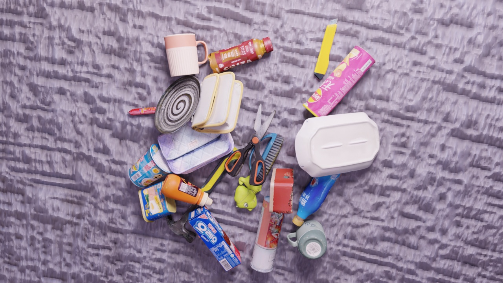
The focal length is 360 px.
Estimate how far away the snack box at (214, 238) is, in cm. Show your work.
Endpoints: (194, 210), (235, 266)
Actual span: about 20.5 cm
Span in pixels = sqrt((235 - 194)^2 + (266 - 210)^2) = 69 px
Depth = focal length * actual span / span in pixels = 360 * 20.5 / 69 = 107.0 cm
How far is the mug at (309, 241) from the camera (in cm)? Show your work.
Endpoints: (300, 226), (323, 255)
Actual span: about 10.5 cm
Span in pixels = sqrt((323 - 300)^2 + (255 - 226)^2) = 37 px
Depth = focal length * actual span / span in pixels = 360 * 10.5 / 37 = 102.2 cm
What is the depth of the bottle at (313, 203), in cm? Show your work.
Endpoints: (328, 175), (296, 225)
Actual span: about 17.1 cm
Span in pixels = sqrt((328 - 296)^2 + (225 - 175)^2) = 59 px
Depth = focal length * actual span / span in pixels = 360 * 17.1 / 59 = 104.3 cm
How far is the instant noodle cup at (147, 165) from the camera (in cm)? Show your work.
Endpoints: (128, 176), (164, 157)
Actual span: about 11.6 cm
Span in pixels = sqrt((164 - 128)^2 + (176 - 157)^2) = 41 px
Depth = focal length * actual span / span in pixels = 360 * 11.6 / 41 = 101.9 cm
